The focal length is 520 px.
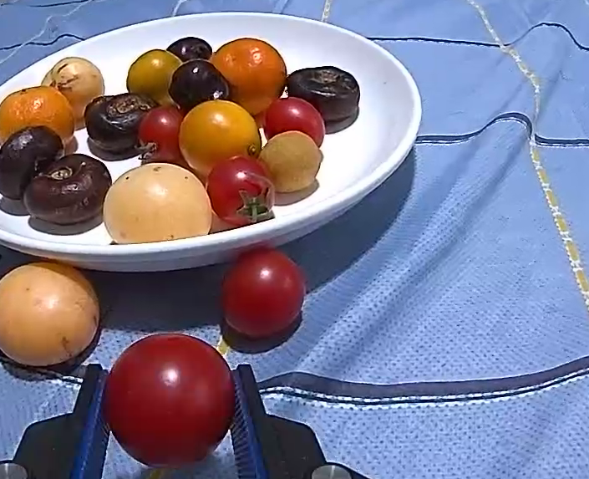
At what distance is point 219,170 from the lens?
207 mm

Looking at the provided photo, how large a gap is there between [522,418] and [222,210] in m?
0.138

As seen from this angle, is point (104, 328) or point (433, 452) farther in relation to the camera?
point (104, 328)

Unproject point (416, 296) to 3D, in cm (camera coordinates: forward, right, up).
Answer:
(19.9, 4.9, -2.2)

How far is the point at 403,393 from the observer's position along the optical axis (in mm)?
168

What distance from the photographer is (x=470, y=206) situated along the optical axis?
0.770 feet

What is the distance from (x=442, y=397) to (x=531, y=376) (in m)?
0.036

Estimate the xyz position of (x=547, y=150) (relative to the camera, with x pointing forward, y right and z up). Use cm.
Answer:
(27.5, 15.2, 5.1)

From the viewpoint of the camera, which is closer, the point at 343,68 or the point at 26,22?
the point at 343,68

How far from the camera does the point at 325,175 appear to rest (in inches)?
9.77

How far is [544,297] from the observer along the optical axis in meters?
0.196

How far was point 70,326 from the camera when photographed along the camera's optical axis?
16.7 cm

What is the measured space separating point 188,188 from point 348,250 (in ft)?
0.240

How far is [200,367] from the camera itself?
110 mm

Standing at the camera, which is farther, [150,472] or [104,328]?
[104,328]

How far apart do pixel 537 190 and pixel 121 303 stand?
0.693 feet

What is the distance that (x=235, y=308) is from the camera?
17.8 cm
